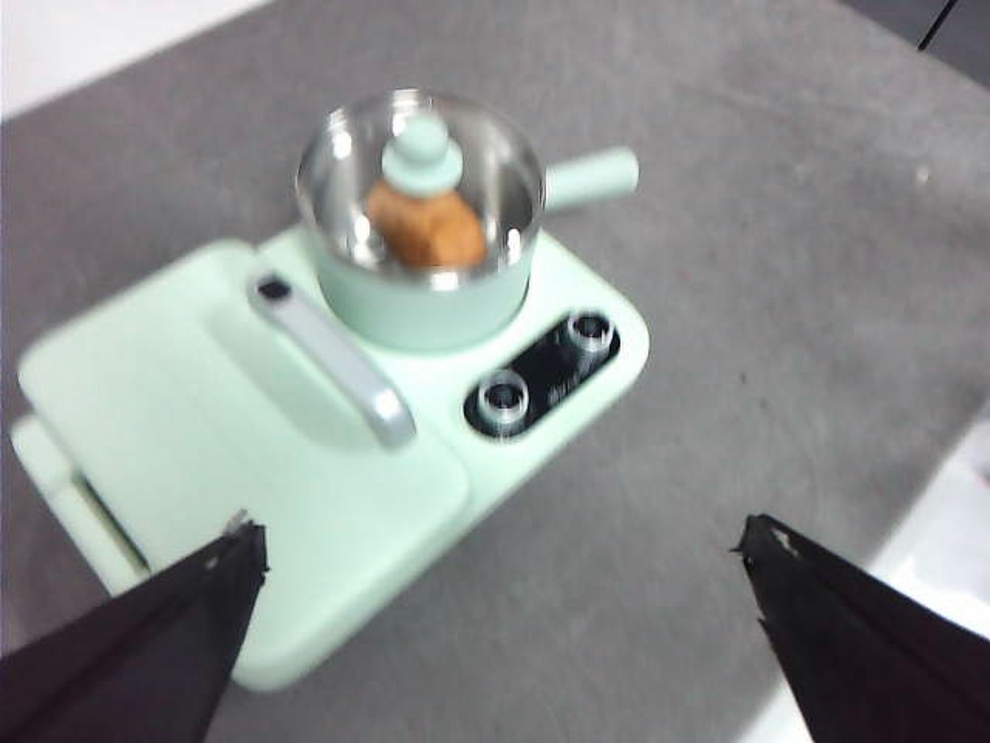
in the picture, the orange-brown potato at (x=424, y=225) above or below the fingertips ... Above.
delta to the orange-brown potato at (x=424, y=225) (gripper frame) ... Left 2.1 in / up 0.1 in / forward 13.3 in.
